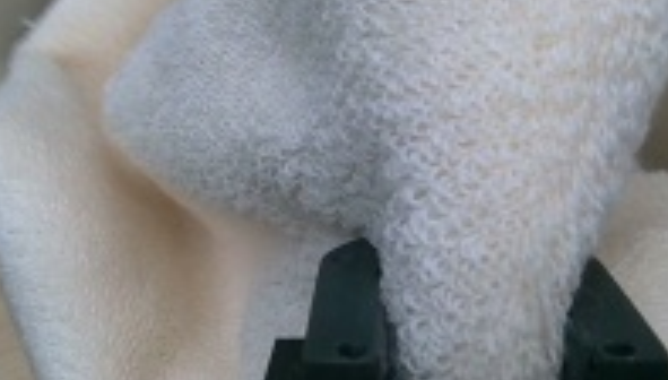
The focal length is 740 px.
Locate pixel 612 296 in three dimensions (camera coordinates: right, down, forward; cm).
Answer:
(3.4, 1.3, 8.6)

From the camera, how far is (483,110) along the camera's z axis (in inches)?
3.42

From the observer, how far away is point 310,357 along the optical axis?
0.077 m

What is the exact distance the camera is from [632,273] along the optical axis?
0.385ft

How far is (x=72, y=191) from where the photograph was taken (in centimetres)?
15.5

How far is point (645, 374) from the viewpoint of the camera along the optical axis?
7.3cm

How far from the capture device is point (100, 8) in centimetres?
23.6

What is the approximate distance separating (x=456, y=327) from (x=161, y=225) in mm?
97

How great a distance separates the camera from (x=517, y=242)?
0.085m

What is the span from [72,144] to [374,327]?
0.351 ft

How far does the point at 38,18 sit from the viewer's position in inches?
10.23

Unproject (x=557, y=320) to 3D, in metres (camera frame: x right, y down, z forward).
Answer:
(0.026, 0.015, 0.084)

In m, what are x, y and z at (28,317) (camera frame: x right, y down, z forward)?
(-0.055, 0.023, 0.134)

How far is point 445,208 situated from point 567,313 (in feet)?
0.063

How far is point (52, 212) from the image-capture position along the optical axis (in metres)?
0.148
